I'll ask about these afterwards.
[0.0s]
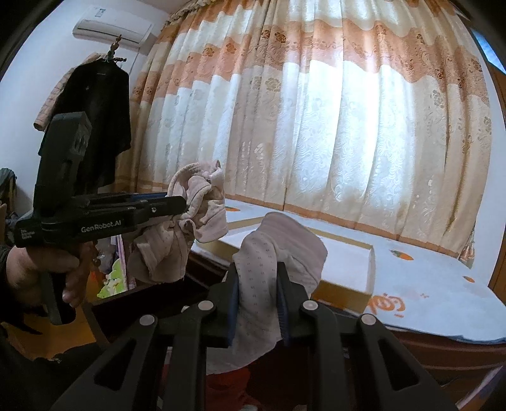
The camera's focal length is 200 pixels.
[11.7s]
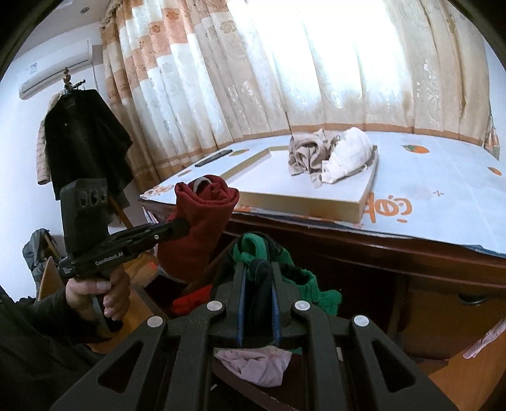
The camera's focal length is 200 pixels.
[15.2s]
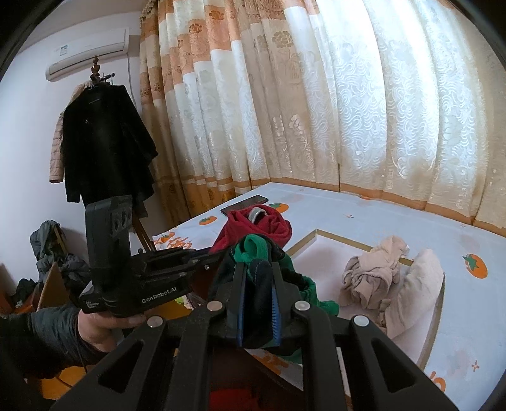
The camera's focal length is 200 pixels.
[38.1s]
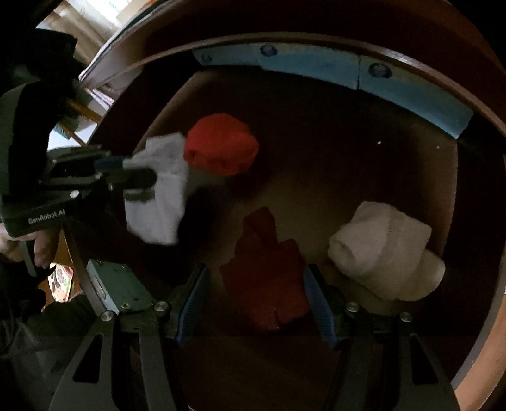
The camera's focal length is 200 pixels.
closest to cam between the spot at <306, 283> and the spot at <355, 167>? The spot at <306, 283>.
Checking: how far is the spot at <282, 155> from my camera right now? 16.8 centimetres.
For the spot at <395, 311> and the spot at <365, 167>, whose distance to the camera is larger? The spot at <365, 167>.
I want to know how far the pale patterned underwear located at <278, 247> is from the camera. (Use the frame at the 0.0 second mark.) 12.6 centimetres.
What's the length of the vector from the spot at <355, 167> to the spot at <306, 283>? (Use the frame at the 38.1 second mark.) 10.4 centimetres.
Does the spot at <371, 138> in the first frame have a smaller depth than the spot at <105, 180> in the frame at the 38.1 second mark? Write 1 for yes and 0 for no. 0
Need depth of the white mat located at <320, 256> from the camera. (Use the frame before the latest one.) 37.5 centimetres.
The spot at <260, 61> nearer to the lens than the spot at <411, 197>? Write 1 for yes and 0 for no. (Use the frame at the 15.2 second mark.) 0
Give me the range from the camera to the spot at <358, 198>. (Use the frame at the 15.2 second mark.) 57.8 centimetres.
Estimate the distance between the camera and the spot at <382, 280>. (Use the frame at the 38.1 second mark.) 9.8 centimetres.
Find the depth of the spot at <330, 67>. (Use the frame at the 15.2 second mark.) 42.0 centimetres.
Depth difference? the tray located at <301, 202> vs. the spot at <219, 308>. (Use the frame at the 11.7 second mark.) 16.7 centimetres.
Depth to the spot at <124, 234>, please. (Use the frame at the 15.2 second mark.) 16.9 centimetres.
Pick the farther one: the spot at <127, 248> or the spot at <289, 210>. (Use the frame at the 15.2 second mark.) The spot at <289, 210>.
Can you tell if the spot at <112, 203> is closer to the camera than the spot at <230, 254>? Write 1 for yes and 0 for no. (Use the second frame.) 0
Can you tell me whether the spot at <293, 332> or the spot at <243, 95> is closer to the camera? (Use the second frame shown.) The spot at <293, 332>.
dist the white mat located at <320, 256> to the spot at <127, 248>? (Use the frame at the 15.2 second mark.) 33.9 centimetres.
